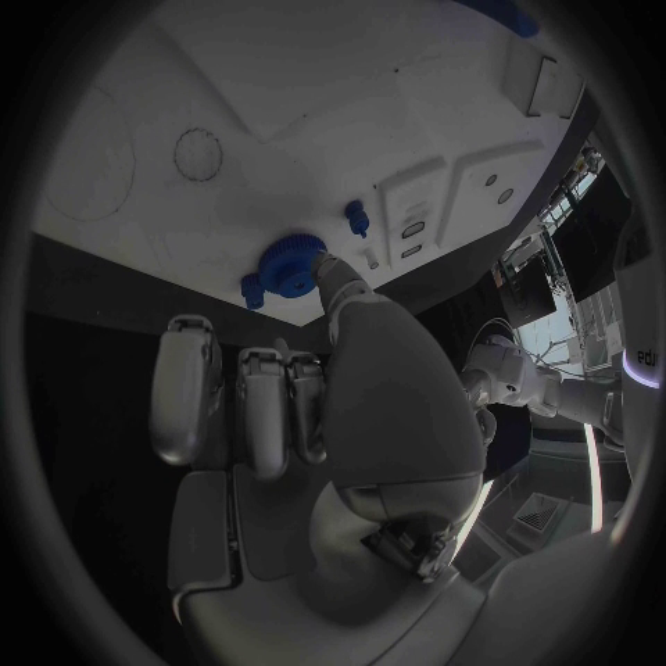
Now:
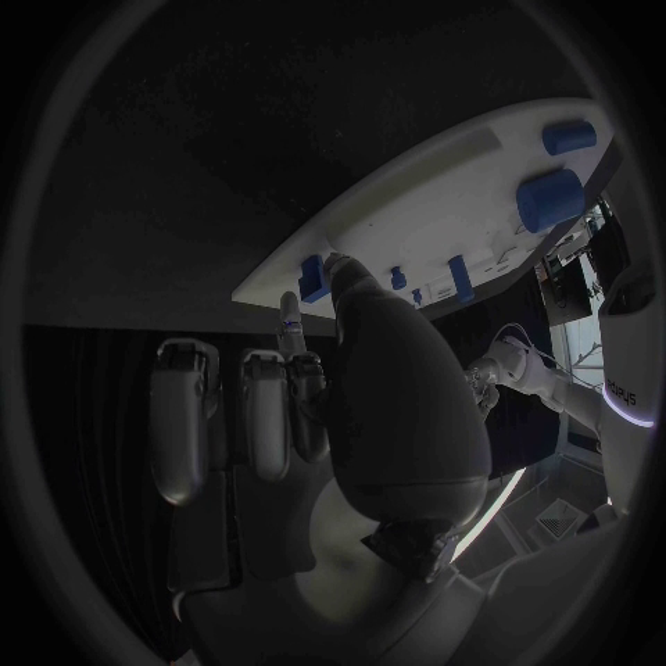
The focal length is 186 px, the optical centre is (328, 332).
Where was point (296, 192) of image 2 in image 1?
out of view
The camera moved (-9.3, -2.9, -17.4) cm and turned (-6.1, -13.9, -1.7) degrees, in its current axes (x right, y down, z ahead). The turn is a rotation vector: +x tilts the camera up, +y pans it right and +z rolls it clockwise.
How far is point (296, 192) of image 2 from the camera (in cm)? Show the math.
In image 1: out of view, so can't triangulate
Estimated depth ~ 9.2 cm
